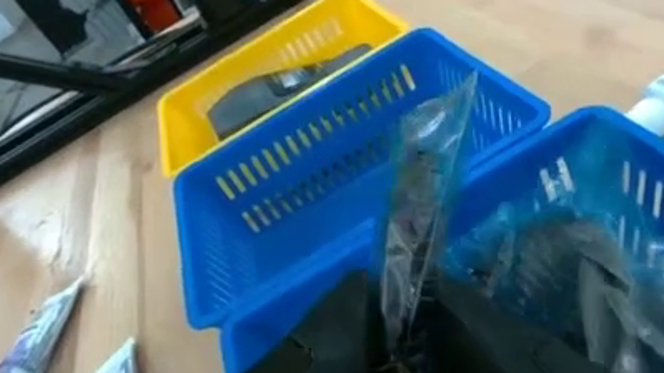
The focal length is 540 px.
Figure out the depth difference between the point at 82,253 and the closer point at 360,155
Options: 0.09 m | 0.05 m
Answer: 0.09 m
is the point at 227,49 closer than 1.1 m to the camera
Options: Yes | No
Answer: Yes
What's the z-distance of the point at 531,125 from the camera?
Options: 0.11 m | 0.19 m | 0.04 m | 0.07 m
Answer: 0.19 m
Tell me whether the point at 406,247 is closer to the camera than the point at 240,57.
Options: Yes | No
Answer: Yes
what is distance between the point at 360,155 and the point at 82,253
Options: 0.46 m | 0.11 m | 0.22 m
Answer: 0.22 m
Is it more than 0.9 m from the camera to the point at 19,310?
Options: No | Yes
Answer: No
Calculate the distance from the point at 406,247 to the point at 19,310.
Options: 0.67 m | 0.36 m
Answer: 0.36 m
